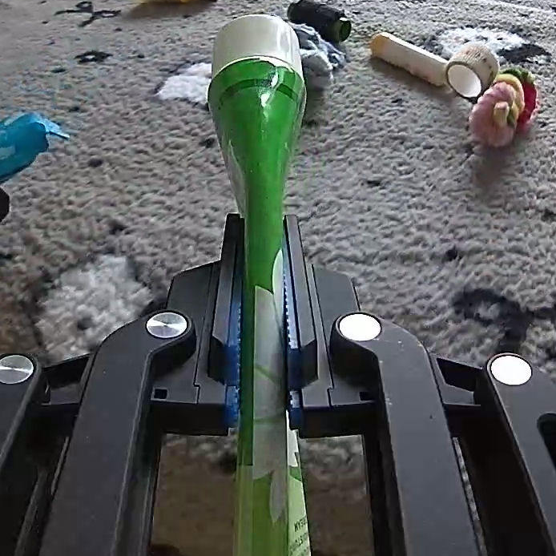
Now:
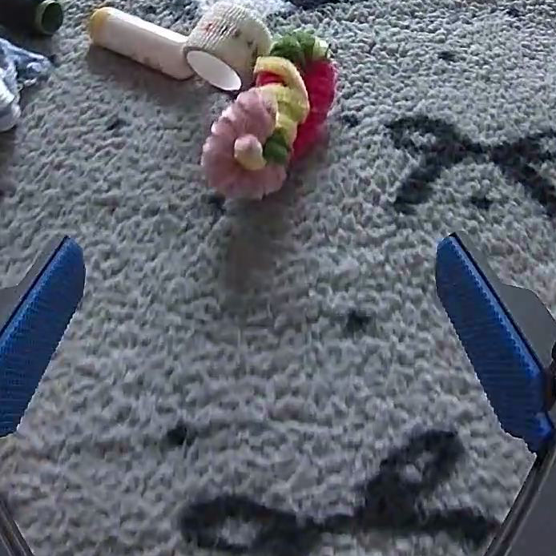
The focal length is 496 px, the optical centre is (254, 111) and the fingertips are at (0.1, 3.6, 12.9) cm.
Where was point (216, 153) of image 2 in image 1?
[481, 112]
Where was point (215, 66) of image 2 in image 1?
[467, 77]
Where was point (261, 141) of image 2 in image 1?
[508, 109]
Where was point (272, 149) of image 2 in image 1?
[509, 118]
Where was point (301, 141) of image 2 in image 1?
[520, 122]
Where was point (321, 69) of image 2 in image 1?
[531, 88]
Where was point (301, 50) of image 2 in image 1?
[521, 74]
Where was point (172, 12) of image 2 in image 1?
[426, 48]
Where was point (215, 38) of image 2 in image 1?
[472, 59]
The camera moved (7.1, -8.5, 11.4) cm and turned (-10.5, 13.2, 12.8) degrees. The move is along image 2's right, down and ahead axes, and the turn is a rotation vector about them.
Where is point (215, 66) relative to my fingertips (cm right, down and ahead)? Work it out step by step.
Same point in image 1: (467, 77)
Lens distortion: too large to triangulate
Estimated depth ≈ 21.6 cm
Right of the camera = (x − centre x) × depth / focal length = (215 − 254) × 21.6 / 496 = -1.7 cm
Down from the camera = (y − centre y) × depth / focal length = (66 − 111) × 21.6 / 496 = -2.0 cm
Offset = (right, down, depth) − fingertips = (-1.7, -2.0, 21.6) − (0.1, 3.6, 12.9) = (-1.8, -5.6, 8.7) cm
Would the fingertips close on that exact spot? no
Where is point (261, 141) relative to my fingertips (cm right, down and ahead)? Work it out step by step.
Same point in image 1: (508, 109)
Lens distortion: large, but it mostly cancels out here
Corrected for the turn = (508, 109) rotated by (10.5, -13.2, -12.8) degrees = (366, -20)
Shift in y = -20 − 141 = -161 px
Pixels from centre = -20 − 111 = -131 px
Depth = (focal length × move down − pixels from centre × move ahead) / shift = (496 × (-8.5) − (-131) × 11.4) / (-161) = (-4216 − (-1493.4)) / (-161) = -2722.6 / (-161) = 16.9 cm
Right of the camera = (x − centre x) × depth / focal length = (261 − 254) × 16.9 / 496 = 0.2 cm
Down from the camera = (y − centre y) × depth / focal length = (141 − 111) × 16.9 / 496 = 1.0 cm
Offset = (right, down, depth) − fingertips = (0.2, 1.0, 16.9) − (0.1, 3.6, 12.9) = (0.1, -2.6, 4.0) cm
Would the fingertips close on that exact spot? no
